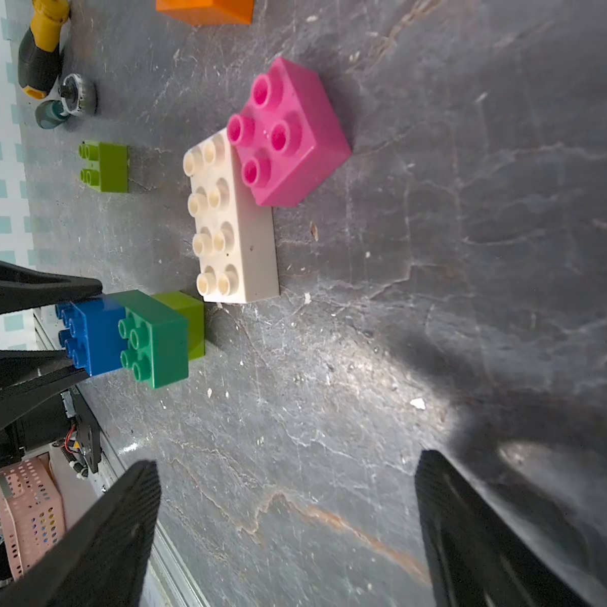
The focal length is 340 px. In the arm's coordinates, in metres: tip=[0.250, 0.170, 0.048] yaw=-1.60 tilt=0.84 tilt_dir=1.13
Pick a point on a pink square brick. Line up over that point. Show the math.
Pink square brick: at (286, 135)
Spot straight below the gripper: (364, 430)
Error right in the image ≈ -0.017 m
Error up in the image ≈ 0.094 m
Image right, in the arm's axes = (cos(yaw), sin(yaw)) = (cos(-1.60), sin(-1.60)) = (-0.029, -1.000)
Image up, in the arm's axes = (-sin(yaw), cos(yaw)) = (1.000, -0.029)
Move = error right × image right + error up × image up = -0.017 × (-0.029, -1.000) + 0.094 × (1.000, -0.029) = (0.094, 0.014) m
Target = tip + move = (0.250, 0.170) + (0.094, 0.014) = (0.344, 0.184) m
Distance to move = √(0.094² + 0.014²) = 0.095 m
Already lined up (within 0.02 m)? 0.095 ≥ 0.02, so no
